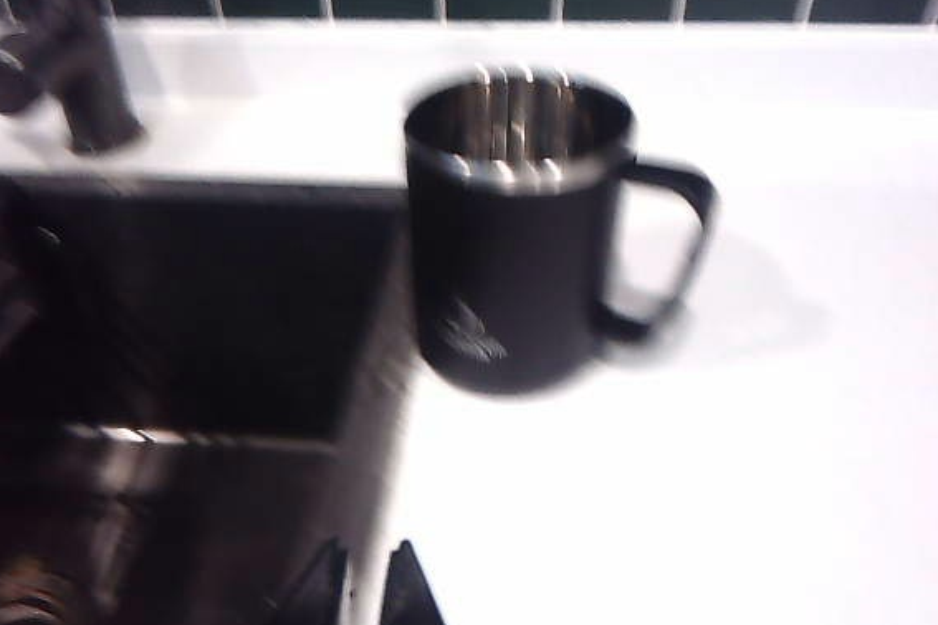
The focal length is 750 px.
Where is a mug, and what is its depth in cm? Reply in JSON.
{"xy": [515, 232], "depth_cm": 25.3}
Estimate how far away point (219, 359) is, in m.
0.498
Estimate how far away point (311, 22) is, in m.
0.515
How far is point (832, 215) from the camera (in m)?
0.405
